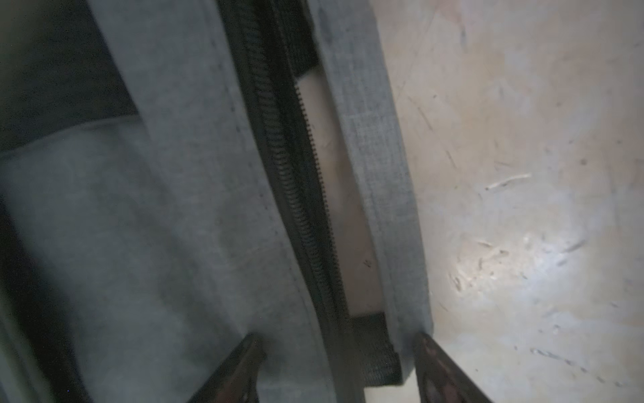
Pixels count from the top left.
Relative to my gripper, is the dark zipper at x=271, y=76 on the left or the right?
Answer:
Easy: left.
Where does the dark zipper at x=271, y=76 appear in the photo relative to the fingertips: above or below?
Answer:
In the photo, the dark zipper at x=271, y=76 is above the fingertips.
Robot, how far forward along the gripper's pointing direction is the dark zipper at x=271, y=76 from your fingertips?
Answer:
The dark zipper at x=271, y=76 is 0.8 in ahead.
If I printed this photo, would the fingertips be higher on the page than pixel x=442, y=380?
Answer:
Yes.
